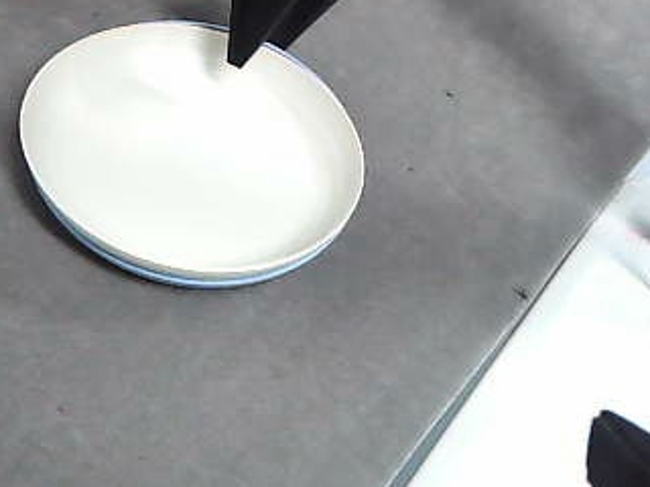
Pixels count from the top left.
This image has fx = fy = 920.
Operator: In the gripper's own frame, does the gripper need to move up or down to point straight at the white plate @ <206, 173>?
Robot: Down.
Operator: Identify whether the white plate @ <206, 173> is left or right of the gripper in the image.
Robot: Left.
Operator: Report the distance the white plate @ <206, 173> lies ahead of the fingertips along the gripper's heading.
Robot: 16.6 in.
